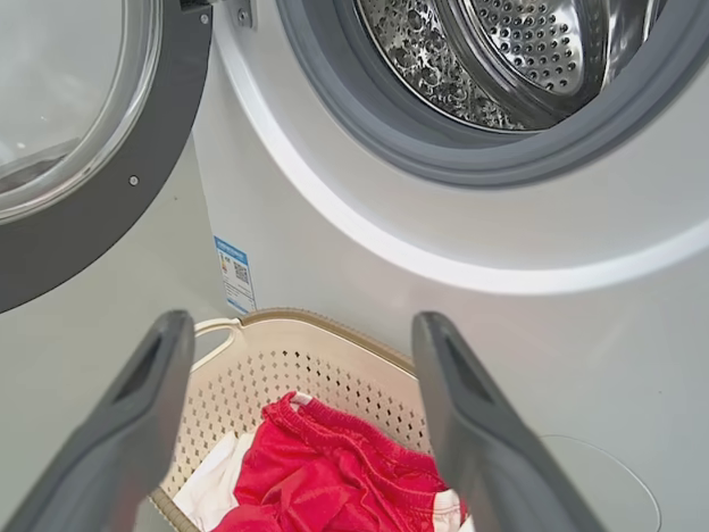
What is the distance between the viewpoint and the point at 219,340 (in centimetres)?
63.0

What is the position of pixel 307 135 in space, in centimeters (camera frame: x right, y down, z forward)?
(-4.6, -12.0, 51.7)

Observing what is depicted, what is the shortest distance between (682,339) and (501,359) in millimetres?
132

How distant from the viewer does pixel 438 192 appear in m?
0.453

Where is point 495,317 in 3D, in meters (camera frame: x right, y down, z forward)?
(0.104, 0.039, 0.442)

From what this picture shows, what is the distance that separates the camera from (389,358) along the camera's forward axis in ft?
1.705

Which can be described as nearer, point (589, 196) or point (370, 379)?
point (589, 196)

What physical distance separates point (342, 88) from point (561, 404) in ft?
0.976

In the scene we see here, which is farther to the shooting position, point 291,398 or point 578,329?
point 291,398

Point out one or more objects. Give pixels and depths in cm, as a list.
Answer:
- blue label (234, 273): 70.6 cm

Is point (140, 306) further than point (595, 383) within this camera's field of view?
Yes

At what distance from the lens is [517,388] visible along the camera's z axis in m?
0.462

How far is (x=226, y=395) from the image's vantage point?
568mm

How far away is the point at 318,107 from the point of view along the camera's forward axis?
19.29 inches

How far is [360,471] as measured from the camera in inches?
18.94

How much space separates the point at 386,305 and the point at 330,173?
0.133 metres

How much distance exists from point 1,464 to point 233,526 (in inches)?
13.00

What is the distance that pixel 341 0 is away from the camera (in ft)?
1.476
